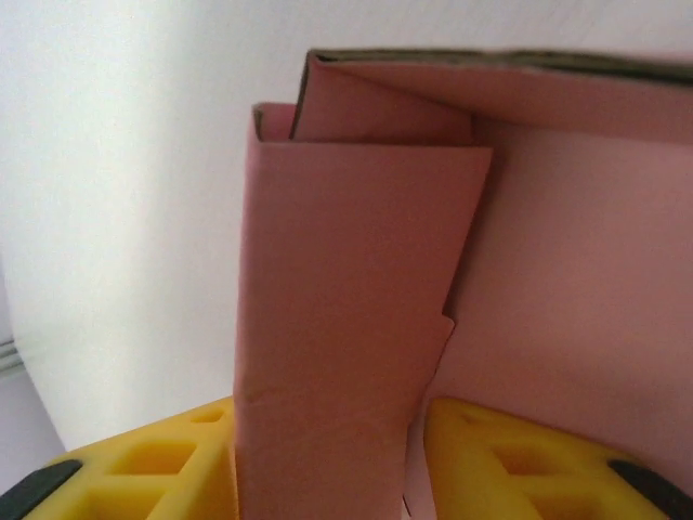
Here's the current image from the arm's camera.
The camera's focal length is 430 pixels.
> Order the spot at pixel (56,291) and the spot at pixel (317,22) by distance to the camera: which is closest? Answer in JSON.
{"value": "spot at pixel (317,22)"}
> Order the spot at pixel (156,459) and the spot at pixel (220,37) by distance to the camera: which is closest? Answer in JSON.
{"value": "spot at pixel (156,459)"}
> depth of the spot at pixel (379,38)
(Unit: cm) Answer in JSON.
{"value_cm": 8.1}
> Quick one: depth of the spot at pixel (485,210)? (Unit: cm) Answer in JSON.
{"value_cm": 7.4}
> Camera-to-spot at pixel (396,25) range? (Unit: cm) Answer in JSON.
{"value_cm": 7.8}
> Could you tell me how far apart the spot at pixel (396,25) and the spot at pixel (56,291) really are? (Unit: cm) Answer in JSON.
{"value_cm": 31.8}
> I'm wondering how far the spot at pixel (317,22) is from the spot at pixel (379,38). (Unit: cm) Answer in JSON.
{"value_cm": 1.7}
